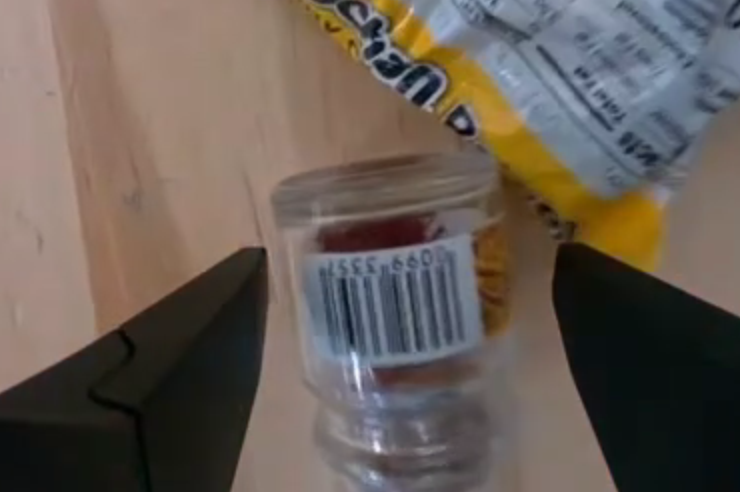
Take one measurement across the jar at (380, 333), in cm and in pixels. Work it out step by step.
True size ≈ 3.5 cm
Opposite edges: (302, 342), (508, 319)
Size in the image = √((508 − 302)² + (342 − 319)²) = 207 px
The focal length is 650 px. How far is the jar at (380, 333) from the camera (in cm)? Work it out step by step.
Distance = focal length × true size / size in the image = 650 × 3.5 / 207 = 11.0 cm
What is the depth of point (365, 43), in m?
0.114
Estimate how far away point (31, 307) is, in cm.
13.8
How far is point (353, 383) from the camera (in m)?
0.104
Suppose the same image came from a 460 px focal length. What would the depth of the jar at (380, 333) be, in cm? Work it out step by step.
Distance = focal length × true size / size in the image = 460 × 3.5 / 207 = 7.8 cm
